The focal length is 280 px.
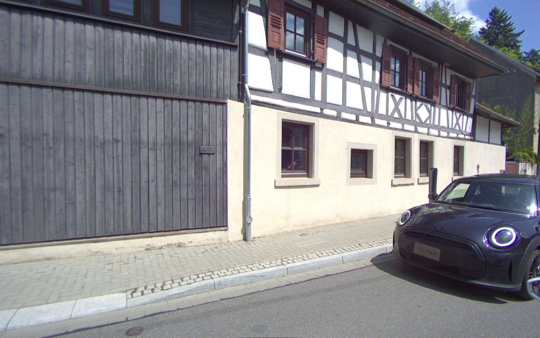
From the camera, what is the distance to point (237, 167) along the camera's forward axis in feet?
17.3

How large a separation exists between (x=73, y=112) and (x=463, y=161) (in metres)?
13.3

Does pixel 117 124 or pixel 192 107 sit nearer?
pixel 117 124

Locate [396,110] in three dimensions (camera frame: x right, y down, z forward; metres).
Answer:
(3.94, -1.84, 8.76)

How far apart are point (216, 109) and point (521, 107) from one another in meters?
21.7

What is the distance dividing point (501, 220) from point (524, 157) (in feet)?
62.3

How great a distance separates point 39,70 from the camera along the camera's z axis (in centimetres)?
409

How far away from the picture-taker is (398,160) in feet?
29.9

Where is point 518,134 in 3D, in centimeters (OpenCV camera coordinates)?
(1618, -230, 1818)

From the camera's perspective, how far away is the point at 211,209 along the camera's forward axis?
501cm

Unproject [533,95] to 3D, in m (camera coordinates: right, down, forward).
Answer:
(17.03, -4.72, 18.03)

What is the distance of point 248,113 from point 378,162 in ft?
14.2

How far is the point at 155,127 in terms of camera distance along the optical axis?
463 centimetres

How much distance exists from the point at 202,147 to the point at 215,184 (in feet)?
2.21

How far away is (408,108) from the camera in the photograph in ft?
30.1

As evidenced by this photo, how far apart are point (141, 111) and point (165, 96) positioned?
454mm

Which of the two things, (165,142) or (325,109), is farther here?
(325,109)

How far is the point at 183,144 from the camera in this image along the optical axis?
191 inches

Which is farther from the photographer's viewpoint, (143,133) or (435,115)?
(435,115)

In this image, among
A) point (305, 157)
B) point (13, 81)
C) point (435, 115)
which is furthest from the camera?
point (435, 115)

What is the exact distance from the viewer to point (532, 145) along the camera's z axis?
18246 millimetres

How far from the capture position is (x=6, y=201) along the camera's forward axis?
388cm

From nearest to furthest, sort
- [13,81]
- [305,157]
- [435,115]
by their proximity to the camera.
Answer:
1. [13,81]
2. [305,157]
3. [435,115]
